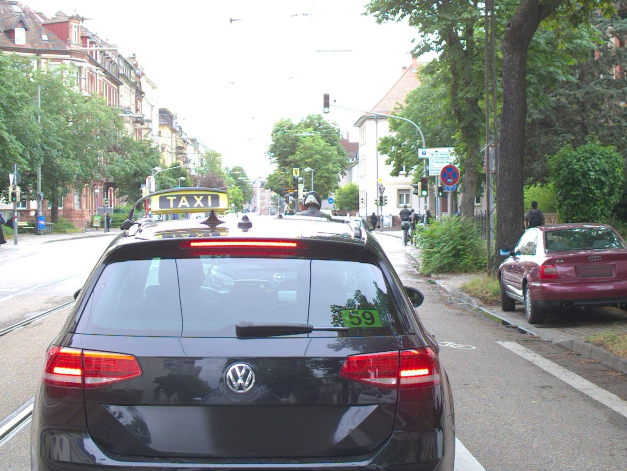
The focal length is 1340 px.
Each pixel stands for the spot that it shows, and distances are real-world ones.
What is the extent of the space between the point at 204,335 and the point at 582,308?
48.6ft

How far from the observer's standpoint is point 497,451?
343 inches

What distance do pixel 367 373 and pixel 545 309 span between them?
14519 mm

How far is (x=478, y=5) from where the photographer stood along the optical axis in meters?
32.2

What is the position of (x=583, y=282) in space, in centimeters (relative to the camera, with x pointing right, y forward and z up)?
(375, 1868, -65)

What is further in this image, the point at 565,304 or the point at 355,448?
the point at 565,304

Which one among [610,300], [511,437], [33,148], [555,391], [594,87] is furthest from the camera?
[33,148]

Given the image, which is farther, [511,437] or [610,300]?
[610,300]

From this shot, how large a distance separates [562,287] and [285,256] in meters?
13.8

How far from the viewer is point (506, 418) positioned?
33.7ft

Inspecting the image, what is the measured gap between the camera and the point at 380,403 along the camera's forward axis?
16.2 ft

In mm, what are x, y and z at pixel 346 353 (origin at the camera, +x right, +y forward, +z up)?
(123, 4980, -432)

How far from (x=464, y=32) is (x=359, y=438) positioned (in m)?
30.6

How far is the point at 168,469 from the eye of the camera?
500cm

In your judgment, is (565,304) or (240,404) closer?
(240,404)

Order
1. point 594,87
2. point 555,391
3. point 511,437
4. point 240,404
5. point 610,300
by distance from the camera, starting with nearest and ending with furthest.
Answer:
point 240,404, point 511,437, point 555,391, point 610,300, point 594,87

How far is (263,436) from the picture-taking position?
500 centimetres

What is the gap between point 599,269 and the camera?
18766 mm

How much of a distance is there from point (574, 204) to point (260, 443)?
33.0 metres

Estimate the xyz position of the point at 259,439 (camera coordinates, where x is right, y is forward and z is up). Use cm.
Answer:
(-20, 497, -75)

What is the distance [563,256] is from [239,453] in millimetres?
14395

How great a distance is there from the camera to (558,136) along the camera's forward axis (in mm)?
39133

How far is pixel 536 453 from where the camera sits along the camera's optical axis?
8781 mm
